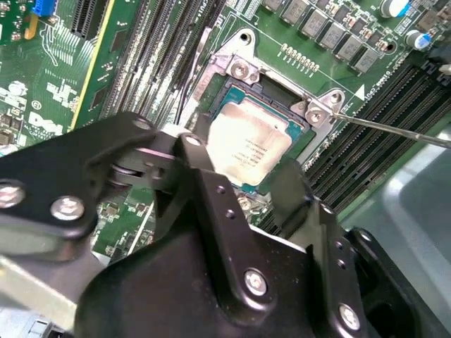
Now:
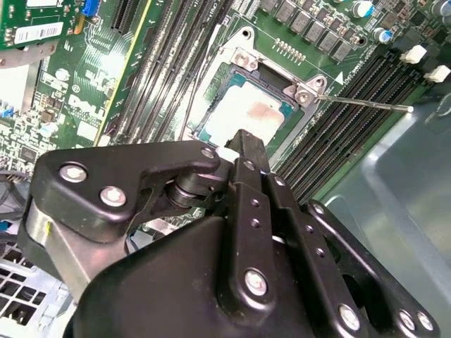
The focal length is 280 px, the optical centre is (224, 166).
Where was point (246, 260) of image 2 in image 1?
on the gripper
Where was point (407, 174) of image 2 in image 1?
[445, 213]
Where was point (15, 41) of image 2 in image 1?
out of view
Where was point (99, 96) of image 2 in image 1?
[65, 113]
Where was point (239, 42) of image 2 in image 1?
[237, 49]
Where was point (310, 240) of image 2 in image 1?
on the gripper
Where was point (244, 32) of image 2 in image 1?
[242, 36]
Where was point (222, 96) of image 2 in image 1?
[215, 114]
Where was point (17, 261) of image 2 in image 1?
out of view
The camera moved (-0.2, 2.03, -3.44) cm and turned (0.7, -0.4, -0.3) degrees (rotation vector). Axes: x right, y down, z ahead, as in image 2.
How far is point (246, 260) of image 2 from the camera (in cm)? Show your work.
Match in image 1: it moves with the camera, so can't triangulate
Depth ≈ 6.8 cm
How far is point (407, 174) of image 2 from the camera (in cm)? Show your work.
Match in image 1: (445, 213)
Lens distortion: small
Corrected for the turn = (445, 213) rotated by (-0.7, 0.4, 0.3) degrees = (448, 218)
Parallax in y = 218 − 174 = 44 px
Pixels from centre = 218 − 166 = 52 px
Depth = (focal length × move down − pixels from centre × move ahead) ÷ parallax = (280 × 2.03 − 52 × (-3.44)) ÷ 44 = (568.4 − (-178.88)) ÷ 44 = 747.28 ÷ 44 = 17.0 cm
